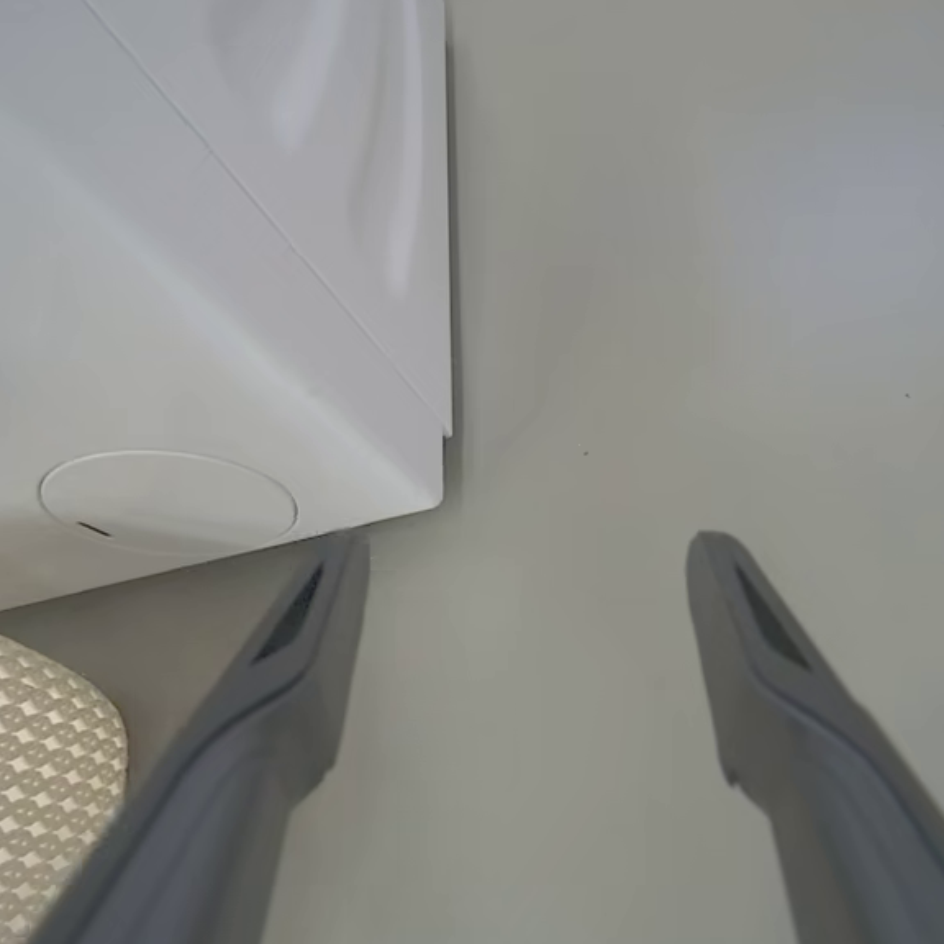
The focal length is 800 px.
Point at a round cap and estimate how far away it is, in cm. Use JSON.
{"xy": [169, 502], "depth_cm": 35.3}
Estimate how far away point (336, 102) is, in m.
0.35
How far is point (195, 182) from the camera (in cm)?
24.3
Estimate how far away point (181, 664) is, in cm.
40.9
